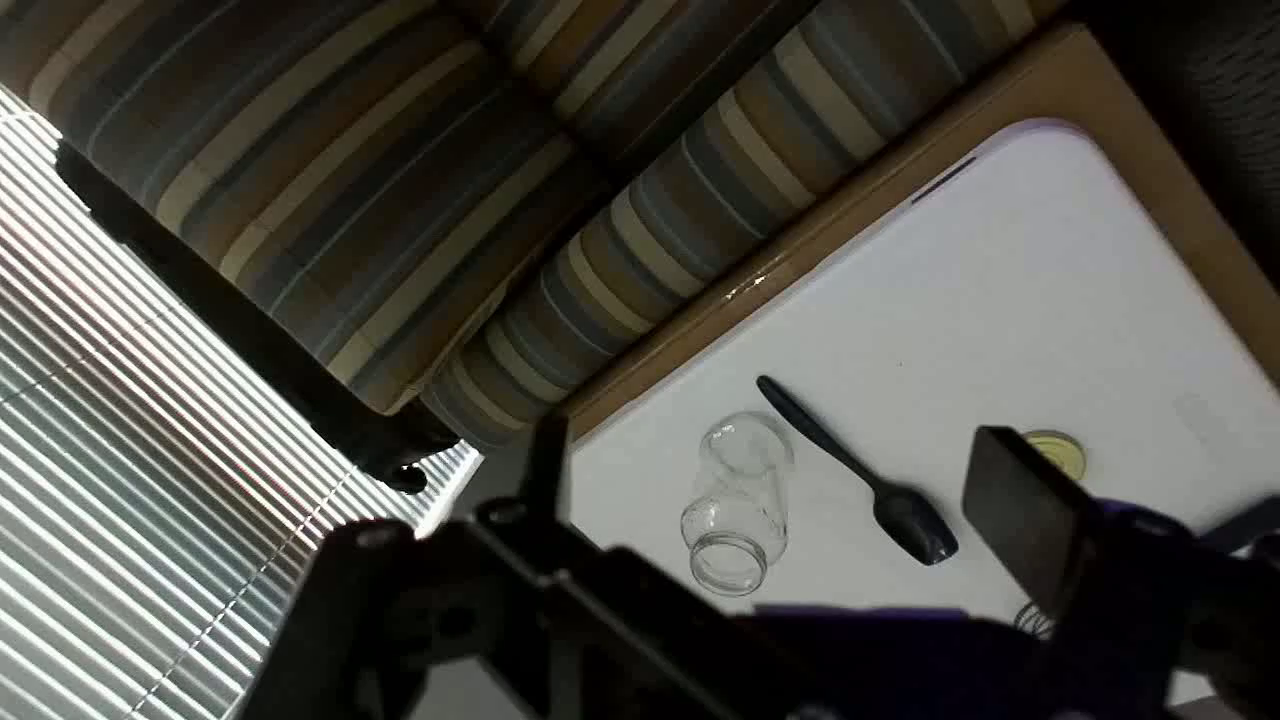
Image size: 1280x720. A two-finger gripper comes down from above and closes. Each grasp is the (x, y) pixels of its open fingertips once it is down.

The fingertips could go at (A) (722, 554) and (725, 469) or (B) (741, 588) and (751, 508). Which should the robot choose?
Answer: B

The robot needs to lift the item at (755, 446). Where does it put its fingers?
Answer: [[682, 543], [790, 559]]

